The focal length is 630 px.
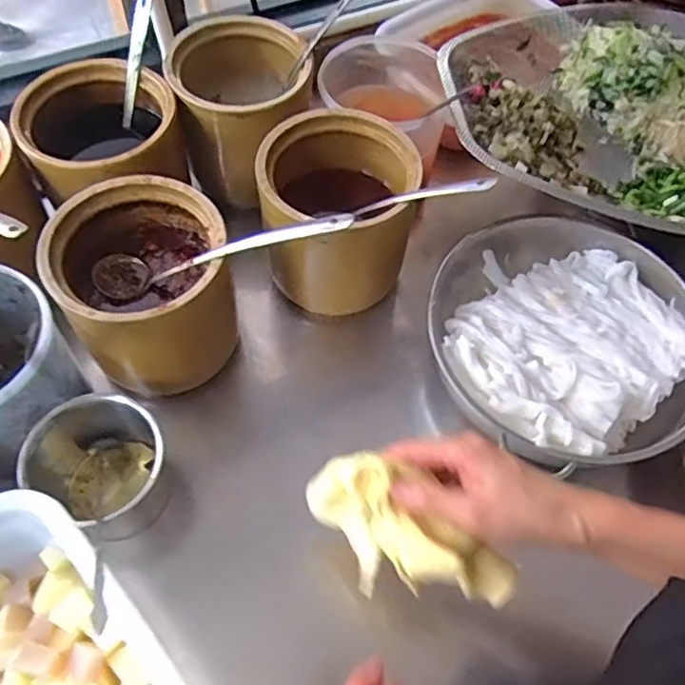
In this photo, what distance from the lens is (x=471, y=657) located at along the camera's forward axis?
716mm

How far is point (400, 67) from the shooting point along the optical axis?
2.638ft

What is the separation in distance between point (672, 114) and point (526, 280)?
0.316 meters

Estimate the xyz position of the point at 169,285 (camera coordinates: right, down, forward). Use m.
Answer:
(-0.166, -0.054, 0.604)

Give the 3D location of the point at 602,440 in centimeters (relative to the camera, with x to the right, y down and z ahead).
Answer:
(24.3, 9.2, 58.8)

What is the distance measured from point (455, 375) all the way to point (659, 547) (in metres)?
0.250

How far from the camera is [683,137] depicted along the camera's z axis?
2.541 ft

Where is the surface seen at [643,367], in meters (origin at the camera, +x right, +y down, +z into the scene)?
(0.301, 0.025, 0.629)

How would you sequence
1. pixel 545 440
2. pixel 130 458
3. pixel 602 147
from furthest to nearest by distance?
1. pixel 602 147
2. pixel 130 458
3. pixel 545 440

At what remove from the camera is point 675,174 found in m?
0.686

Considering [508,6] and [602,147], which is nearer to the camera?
[602,147]

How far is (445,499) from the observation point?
41.4 cm

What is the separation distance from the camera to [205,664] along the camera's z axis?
24.39 inches

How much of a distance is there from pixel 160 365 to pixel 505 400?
1.094 ft

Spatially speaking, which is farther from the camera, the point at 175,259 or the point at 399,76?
the point at 399,76

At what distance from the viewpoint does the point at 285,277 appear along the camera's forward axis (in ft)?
2.297

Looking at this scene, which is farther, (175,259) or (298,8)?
(298,8)

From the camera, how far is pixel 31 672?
0.480 meters

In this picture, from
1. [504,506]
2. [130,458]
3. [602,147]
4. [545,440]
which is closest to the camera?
[504,506]

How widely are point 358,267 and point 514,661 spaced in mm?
480

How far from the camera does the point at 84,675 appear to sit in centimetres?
48.5

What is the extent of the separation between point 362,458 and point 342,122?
0.378 m

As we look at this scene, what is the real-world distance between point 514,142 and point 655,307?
0.233 meters
